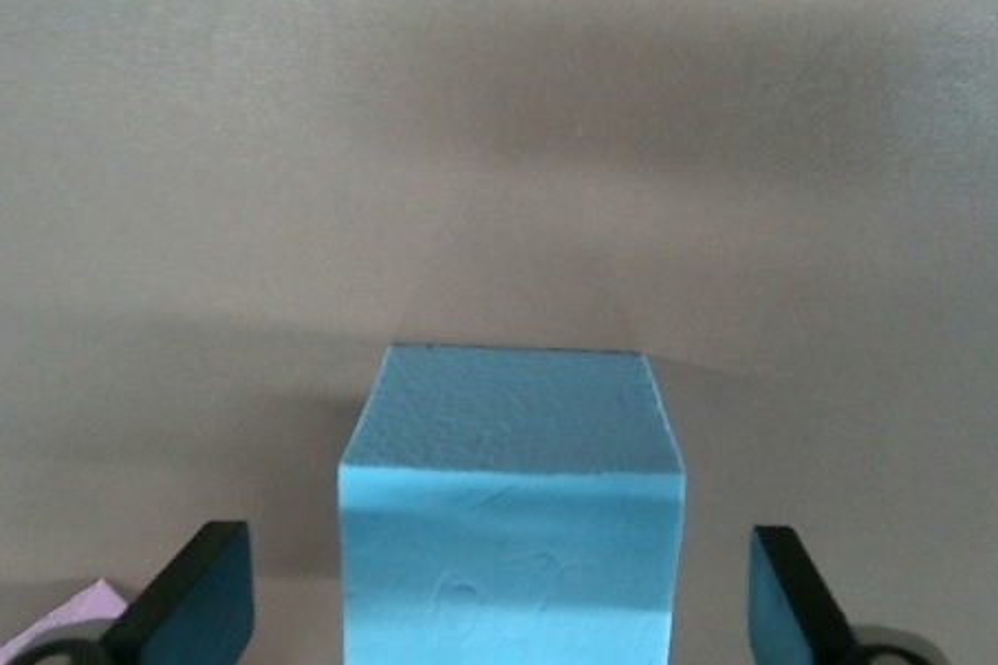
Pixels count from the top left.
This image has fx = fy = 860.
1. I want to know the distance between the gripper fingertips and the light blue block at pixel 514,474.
Close to 0.034 meters.
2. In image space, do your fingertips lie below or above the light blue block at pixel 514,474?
The fingertips appear below the light blue block at pixel 514,474 in the image.
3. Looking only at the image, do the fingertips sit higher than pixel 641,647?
Yes.
